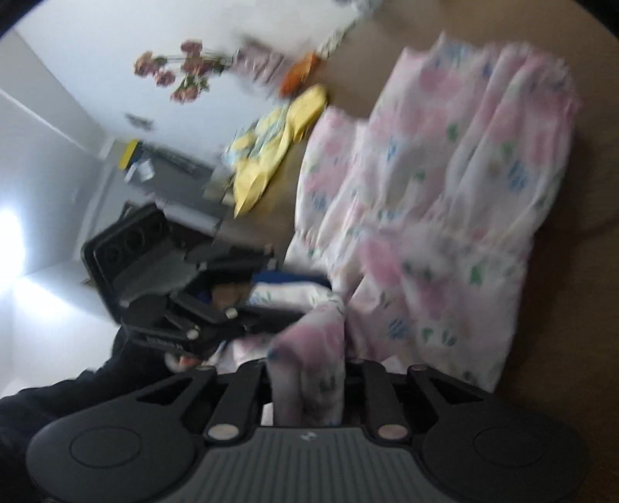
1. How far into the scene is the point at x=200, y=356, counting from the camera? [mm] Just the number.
164
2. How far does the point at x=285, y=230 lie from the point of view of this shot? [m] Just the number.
0.346
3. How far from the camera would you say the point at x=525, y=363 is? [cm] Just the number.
7.8
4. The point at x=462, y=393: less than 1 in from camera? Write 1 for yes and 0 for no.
0
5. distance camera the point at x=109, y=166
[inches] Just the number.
116.2
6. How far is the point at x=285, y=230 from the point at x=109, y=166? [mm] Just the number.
4026
